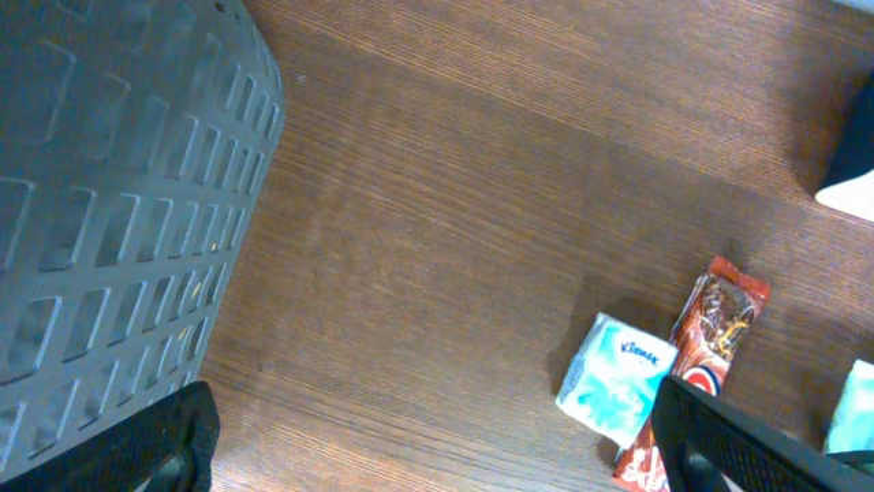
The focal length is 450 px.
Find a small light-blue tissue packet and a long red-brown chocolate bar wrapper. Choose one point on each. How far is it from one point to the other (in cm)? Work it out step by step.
Small light-blue tissue packet: at (623, 360), depth: about 29.4 cm
Long red-brown chocolate bar wrapper: at (729, 295), depth: about 29.7 cm
Gap in the image plane: about 8.5 cm
Depth gap = 29.7 - 29.4 = 0.3 cm
Distance = sqrt(gap in the image plane^2 + depth gap^2) = sqrt(8.5^2 + 0.3^2) = 8.5 cm
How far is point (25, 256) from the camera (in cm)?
12.4
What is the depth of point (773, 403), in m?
0.324
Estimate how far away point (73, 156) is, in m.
0.129
